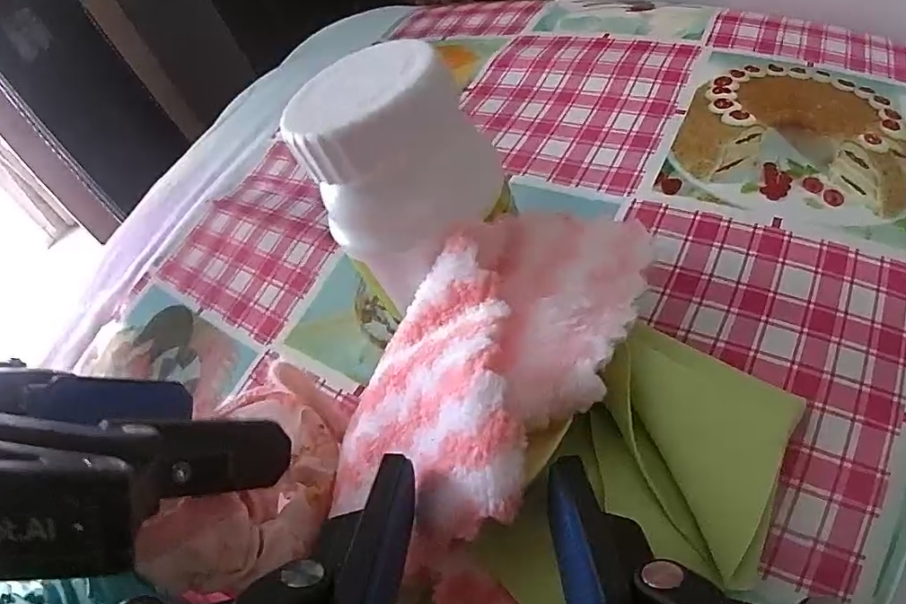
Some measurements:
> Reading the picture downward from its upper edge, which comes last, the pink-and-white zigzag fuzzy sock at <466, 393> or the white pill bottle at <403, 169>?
the pink-and-white zigzag fuzzy sock
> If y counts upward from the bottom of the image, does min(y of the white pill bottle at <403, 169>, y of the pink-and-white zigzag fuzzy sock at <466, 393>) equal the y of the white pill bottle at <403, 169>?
no
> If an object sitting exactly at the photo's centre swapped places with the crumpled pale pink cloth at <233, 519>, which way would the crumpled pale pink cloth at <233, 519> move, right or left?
right
